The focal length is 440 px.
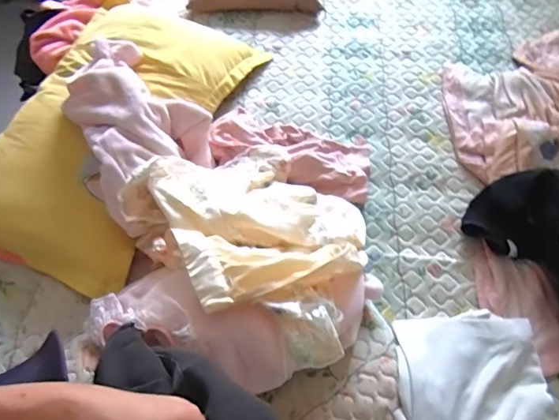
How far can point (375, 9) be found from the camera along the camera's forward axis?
1.24 meters

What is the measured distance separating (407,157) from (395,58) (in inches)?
12.45

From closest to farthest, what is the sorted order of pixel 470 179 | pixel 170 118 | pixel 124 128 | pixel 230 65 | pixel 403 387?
pixel 403 387 → pixel 124 128 → pixel 170 118 → pixel 470 179 → pixel 230 65

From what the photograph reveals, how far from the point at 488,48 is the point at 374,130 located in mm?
438

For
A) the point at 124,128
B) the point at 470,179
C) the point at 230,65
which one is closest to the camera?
the point at 124,128

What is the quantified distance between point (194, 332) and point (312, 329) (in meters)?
0.16

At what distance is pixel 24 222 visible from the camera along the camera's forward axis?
31.99 inches

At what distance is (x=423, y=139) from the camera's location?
3.291 feet

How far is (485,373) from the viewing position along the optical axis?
2.337 ft

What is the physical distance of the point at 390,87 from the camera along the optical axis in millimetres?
1082

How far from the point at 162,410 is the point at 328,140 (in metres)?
0.72

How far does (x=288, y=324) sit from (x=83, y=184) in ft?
1.56

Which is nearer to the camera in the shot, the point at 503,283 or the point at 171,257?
the point at 171,257

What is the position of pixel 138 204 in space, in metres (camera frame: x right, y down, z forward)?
(-0.238, -0.009, 0.749)

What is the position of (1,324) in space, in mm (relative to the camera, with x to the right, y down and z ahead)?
(-484, 200, 773)

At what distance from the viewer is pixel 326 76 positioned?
110.3 cm

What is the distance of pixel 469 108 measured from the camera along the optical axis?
1030 mm

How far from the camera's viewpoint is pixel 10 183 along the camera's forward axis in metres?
0.82

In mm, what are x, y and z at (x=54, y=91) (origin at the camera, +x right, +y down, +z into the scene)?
(-464, -243, 917)

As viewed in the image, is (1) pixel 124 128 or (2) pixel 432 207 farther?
(2) pixel 432 207

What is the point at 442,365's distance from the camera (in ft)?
2.28

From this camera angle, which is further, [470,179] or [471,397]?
[470,179]

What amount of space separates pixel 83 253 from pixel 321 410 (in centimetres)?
49.3
